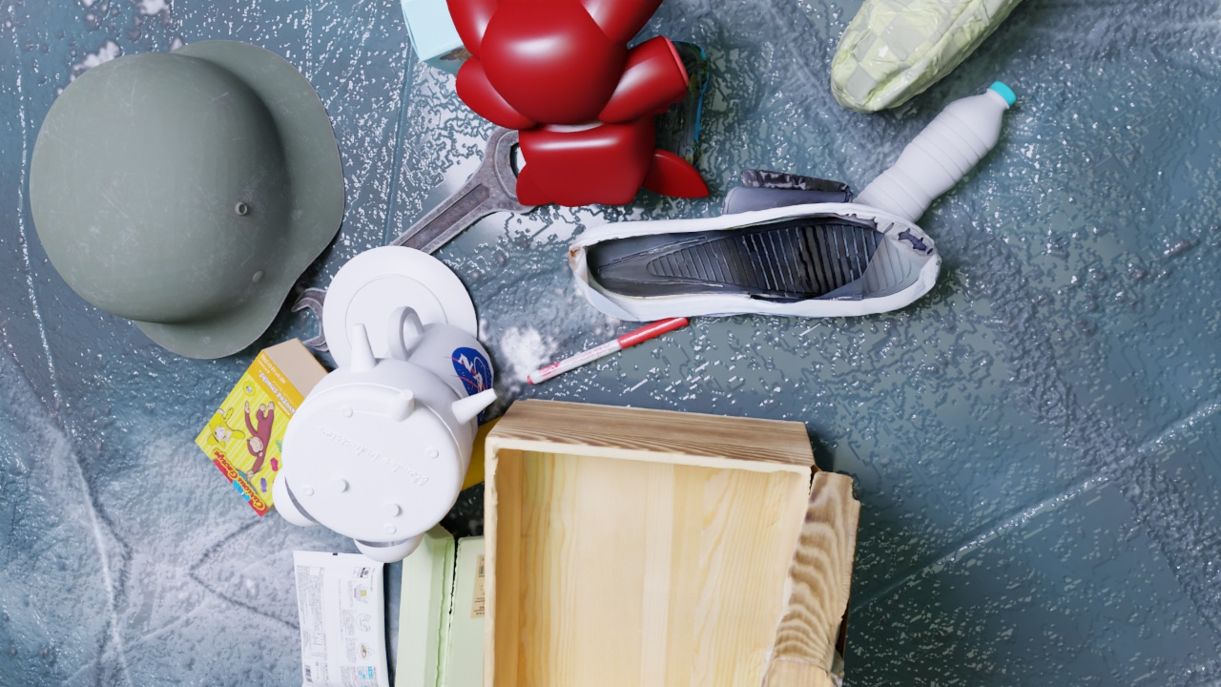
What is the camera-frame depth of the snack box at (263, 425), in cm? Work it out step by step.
Edge pixels: (317, 360), (229, 482)
True span across the view ≈ 12.8 cm
Span in the image = √((317 - 229)² + (482 - 360)²) = 150 px
Focal length ≈ 880 px
Distance from the camera = focal length · true span / span in the image = 880 · 12.8 / 150 = 75.1 cm
